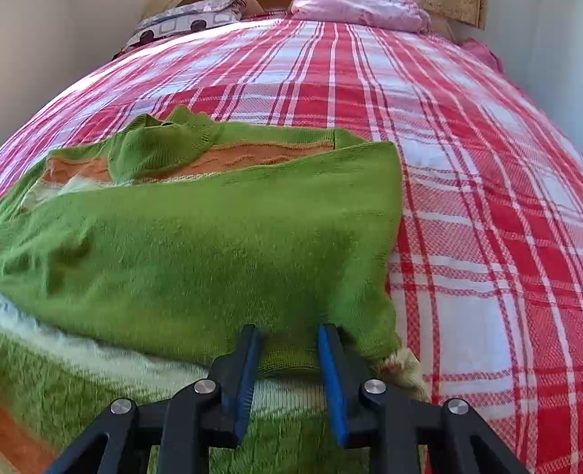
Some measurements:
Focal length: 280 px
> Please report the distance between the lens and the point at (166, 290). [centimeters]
roughly 11.9 cm
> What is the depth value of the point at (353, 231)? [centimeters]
roughly 13.0 cm
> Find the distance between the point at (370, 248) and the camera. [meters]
roughly 0.123 m
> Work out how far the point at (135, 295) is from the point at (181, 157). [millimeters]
roughly 130 mm
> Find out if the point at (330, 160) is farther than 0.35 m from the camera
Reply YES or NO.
NO
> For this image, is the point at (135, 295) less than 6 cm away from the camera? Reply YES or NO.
NO
